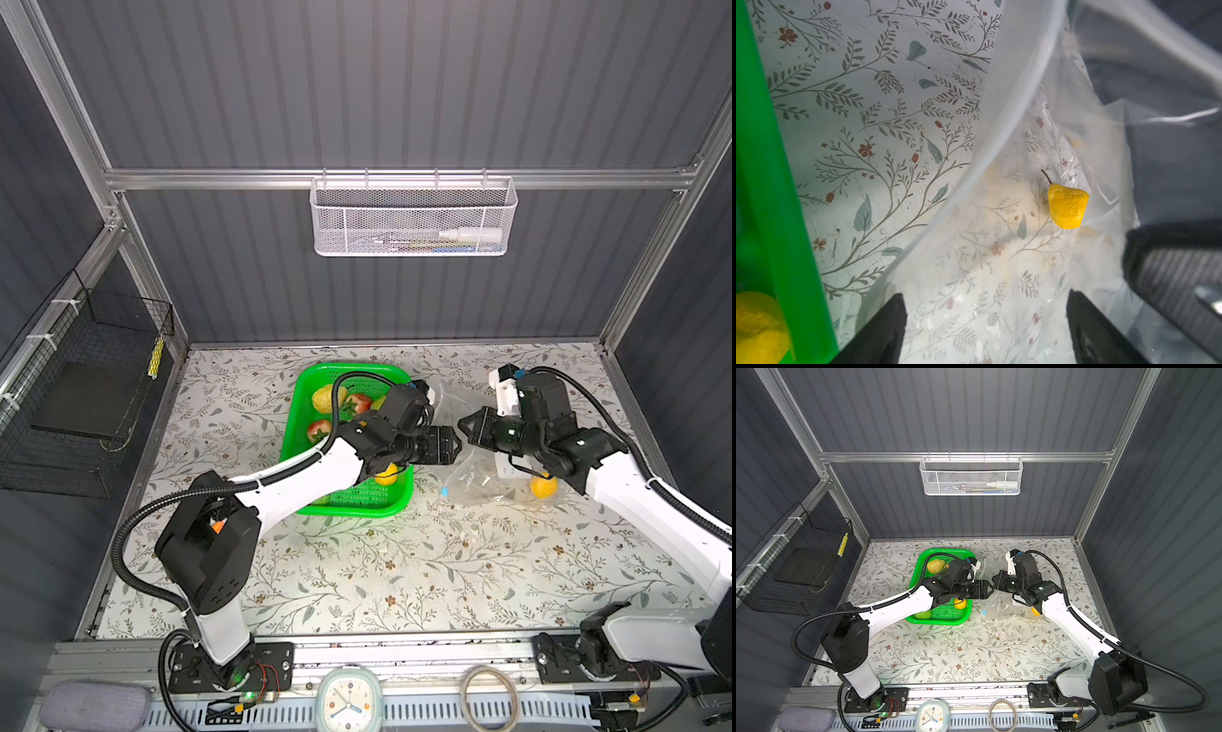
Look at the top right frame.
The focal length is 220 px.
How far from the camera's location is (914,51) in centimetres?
26.5

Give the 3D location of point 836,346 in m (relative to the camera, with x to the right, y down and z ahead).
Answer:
(-0.071, 0.077, 0.112)

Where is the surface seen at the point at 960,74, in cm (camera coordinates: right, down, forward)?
(-2.5, -13.5, 29.3)

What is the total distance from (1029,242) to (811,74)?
0.301 meters

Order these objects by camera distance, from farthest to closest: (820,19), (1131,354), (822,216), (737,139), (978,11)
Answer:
(978,11)
(820,19)
(822,216)
(737,139)
(1131,354)

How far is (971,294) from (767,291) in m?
0.174

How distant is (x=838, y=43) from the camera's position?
22.3 cm

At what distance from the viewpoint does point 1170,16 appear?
15.38 inches

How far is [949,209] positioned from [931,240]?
3.8 cm

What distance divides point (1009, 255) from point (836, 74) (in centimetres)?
26.8

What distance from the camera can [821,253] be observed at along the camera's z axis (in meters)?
0.188

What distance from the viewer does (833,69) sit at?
21.7 centimetres

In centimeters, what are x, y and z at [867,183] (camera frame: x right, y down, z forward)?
(-10.8, 0.1, 21.5)

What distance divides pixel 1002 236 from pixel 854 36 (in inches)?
10.57

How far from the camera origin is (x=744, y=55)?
0.358 ft

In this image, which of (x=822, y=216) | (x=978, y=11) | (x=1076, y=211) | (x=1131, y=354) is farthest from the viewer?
(x=978, y=11)

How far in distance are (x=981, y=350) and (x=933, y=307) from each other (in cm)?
7.5

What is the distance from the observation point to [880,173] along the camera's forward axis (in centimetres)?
22.2

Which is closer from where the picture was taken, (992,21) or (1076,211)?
(1076,211)

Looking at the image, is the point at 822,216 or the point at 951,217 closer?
the point at 822,216

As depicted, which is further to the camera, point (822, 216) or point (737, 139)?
point (822, 216)

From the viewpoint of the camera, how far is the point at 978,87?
305 mm

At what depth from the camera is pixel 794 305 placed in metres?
0.105
